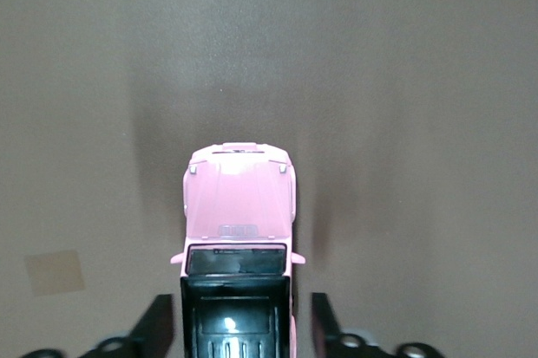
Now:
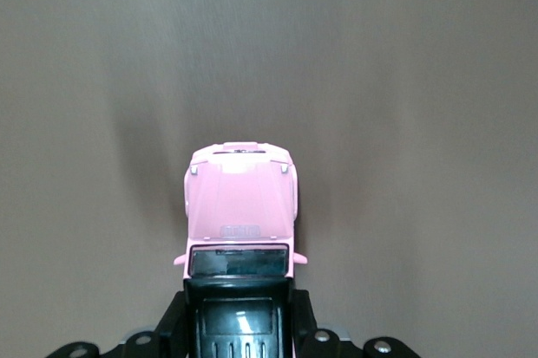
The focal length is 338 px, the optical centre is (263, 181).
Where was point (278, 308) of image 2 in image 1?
moved
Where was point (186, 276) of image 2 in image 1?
moved
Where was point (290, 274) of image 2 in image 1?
moved
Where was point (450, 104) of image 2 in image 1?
out of view
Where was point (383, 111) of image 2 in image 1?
out of view
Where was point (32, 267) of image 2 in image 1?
out of view
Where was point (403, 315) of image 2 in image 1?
out of view
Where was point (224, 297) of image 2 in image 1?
moved
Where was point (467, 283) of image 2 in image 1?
out of view
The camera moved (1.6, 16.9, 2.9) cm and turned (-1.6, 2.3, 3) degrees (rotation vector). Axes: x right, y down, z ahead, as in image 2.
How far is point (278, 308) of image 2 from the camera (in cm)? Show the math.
In image 1: it moved, so can't triangulate
Depth by eye ≈ 13.5 cm
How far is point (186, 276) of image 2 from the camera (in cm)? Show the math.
In image 1: it moved, so can't triangulate
Depth by eye ≈ 13.5 cm
